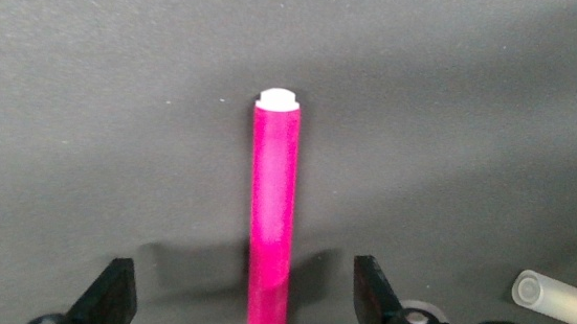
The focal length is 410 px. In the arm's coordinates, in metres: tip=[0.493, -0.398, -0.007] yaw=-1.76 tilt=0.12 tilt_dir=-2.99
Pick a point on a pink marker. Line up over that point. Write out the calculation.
Pink marker: pixel (275, 212)
Spot straight below the gripper: (245, 286)
Error right in the picture ≈ 0.012 m
Error up in the picture ≈ 0.036 m
Picture right, in the arm's axes = (cos(yaw), sin(yaw)) = (cos(-1.76), sin(-1.76)) = (-0.188, -0.982)
Picture up, in the arm's axes = (-sin(yaw), cos(yaw)) = (0.982, -0.188)
Move = error right × picture right + error up × picture up = 0.012 × (-0.188, -0.982) + 0.036 × (0.982, -0.188) = (0.033, -0.019) m
Goal = tip + move = (0.493, -0.398) + (0.033, -0.019) = (0.526, -0.417) m
Distance to move = √(0.033² + (-0.019)²) = 0.038 m
Lined up before moving (within 0.02 m)? 0.038 ≥ 0.02, so no
